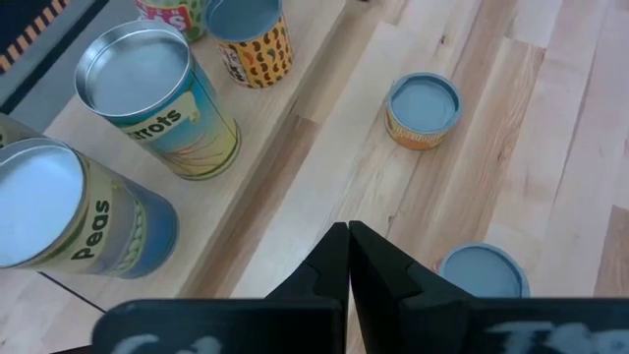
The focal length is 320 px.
estimated depth of point 85,253 - 16.8 cm
point 76,185 vs point 142,289 farther - point 142,289
point 407,330 observed depth - 5.5 cm
farther of point 530,239 and point 10,162 - point 530,239
point 122,87 z distance from camera - 17.9 cm
